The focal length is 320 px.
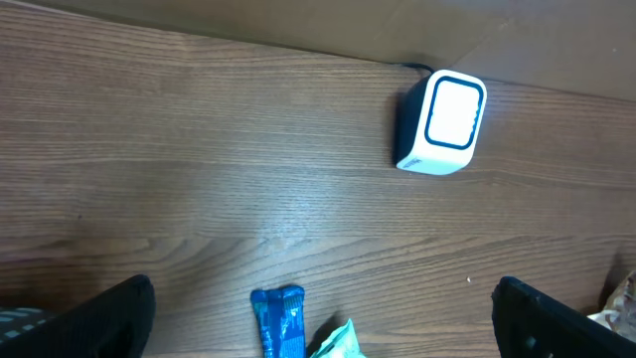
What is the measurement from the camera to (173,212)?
371mm

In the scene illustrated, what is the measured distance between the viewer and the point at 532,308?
75 mm

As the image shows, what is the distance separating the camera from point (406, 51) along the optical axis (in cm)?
45.8

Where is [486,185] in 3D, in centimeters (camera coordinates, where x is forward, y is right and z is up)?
(50.0, 25.9, -0.8)

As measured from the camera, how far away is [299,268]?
0.401 meters

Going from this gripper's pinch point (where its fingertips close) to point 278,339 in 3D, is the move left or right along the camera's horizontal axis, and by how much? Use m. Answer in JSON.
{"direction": "left", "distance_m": 0.044}

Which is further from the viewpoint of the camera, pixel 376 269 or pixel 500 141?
pixel 500 141

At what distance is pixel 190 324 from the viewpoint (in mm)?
358

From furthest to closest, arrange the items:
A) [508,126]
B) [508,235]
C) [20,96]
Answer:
[508,126] → [508,235] → [20,96]

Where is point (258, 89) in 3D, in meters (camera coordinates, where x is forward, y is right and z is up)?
(0.422, -0.080, 0.119)

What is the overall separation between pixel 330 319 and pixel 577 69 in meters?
0.538

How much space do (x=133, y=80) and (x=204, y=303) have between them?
0.275 meters

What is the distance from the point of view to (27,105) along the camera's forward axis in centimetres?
34.6

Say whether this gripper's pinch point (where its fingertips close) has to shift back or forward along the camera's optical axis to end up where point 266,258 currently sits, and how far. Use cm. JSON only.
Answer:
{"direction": "forward", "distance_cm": 29.7}

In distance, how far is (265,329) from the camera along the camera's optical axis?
35.6 cm

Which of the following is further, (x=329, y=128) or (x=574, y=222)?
(x=574, y=222)

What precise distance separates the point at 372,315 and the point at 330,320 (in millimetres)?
57

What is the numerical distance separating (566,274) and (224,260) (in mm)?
534

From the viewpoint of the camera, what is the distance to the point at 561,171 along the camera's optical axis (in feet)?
1.804

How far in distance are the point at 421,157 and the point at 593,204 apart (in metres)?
0.386

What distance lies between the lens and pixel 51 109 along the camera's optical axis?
0.352 meters

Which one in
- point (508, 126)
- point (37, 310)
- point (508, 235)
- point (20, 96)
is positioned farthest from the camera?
point (508, 126)

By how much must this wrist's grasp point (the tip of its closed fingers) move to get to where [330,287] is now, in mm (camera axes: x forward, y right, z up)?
(312, 14, -102)

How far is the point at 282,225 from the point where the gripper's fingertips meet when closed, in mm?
312

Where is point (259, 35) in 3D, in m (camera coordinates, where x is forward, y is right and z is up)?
(0.421, -0.079, 0.189)

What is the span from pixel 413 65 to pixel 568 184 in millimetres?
343

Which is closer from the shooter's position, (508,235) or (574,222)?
(508,235)
